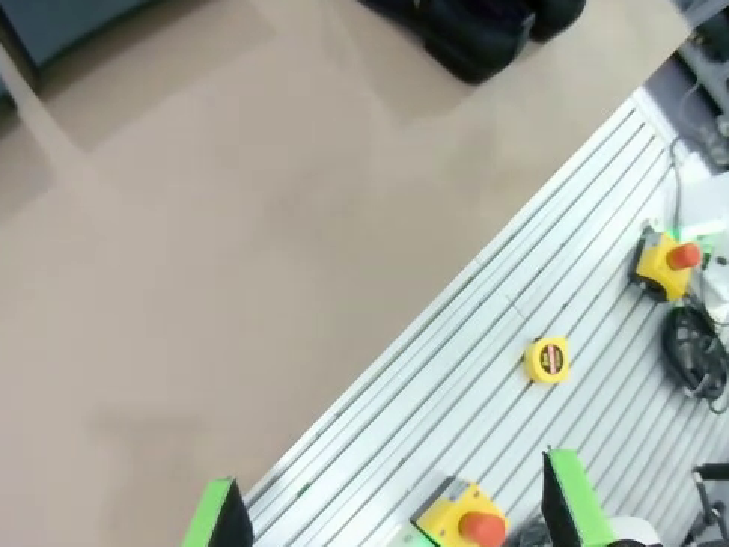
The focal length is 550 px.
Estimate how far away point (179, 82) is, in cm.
42.9
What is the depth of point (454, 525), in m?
0.55
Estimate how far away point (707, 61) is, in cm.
209.8
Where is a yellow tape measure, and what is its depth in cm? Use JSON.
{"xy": [549, 356], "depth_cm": 67.3}
